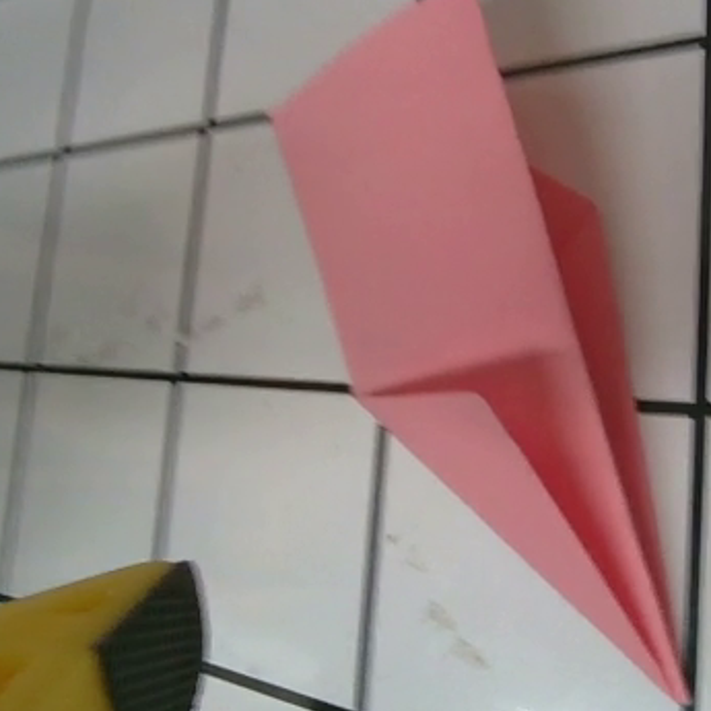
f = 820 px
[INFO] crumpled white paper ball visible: no
